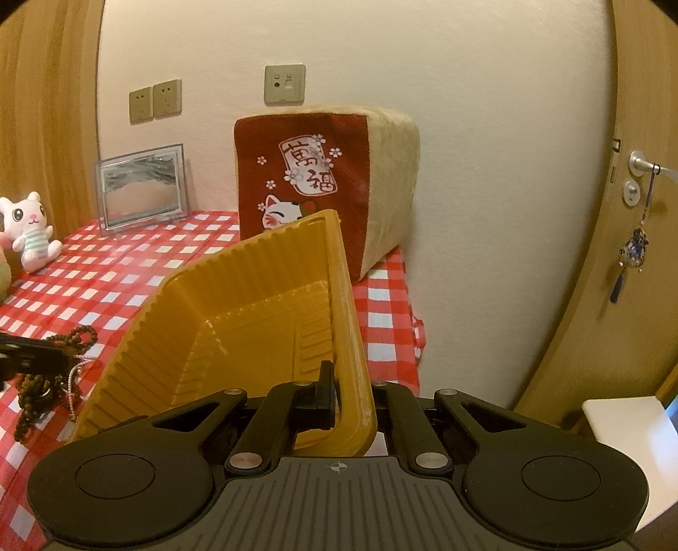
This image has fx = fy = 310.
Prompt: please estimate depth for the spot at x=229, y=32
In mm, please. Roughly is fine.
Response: 459 mm

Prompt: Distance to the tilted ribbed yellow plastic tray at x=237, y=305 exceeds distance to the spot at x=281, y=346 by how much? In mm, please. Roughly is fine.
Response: 67 mm

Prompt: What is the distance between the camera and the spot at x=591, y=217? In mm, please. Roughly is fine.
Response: 561 mm

